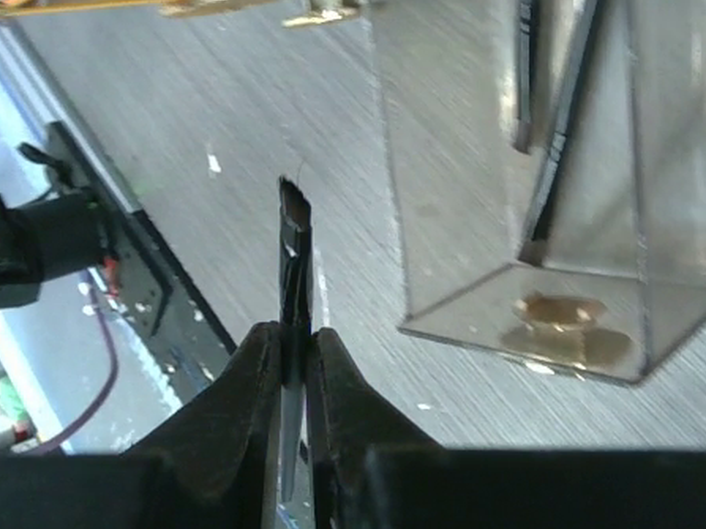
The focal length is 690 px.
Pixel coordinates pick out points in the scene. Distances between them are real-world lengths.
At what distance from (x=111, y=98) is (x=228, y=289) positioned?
173 mm

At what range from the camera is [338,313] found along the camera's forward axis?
36.6 cm

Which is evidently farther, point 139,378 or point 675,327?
point 139,378

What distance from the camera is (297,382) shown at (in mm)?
104

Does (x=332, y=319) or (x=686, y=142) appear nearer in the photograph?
(x=686, y=142)

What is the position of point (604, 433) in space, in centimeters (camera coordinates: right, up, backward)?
(9.5, -6.4, -26.7)

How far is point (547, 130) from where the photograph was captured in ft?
0.81

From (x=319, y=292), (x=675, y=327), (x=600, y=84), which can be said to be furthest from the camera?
(x=319, y=292)

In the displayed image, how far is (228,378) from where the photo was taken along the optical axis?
0.348ft

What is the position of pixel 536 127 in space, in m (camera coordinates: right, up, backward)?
(0.065, 0.049, -0.248)

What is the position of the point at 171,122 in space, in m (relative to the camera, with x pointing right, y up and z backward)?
(-0.118, 0.092, -0.434)

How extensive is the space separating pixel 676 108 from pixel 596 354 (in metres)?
0.07

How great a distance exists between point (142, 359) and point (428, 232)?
391 millimetres

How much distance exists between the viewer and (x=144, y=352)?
572mm

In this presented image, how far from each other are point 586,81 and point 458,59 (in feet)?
0.17

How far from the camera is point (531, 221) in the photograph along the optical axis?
10.17 inches

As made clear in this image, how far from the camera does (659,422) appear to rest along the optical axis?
0.25 metres

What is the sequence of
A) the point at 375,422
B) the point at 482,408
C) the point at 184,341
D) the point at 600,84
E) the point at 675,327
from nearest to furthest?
the point at 375,422, the point at 675,327, the point at 600,84, the point at 482,408, the point at 184,341

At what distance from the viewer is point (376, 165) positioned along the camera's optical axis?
312 mm

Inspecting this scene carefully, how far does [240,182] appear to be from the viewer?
396 mm

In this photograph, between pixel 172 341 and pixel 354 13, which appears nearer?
pixel 354 13

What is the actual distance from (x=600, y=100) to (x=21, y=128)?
0.57 meters

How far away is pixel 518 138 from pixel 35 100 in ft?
1.64
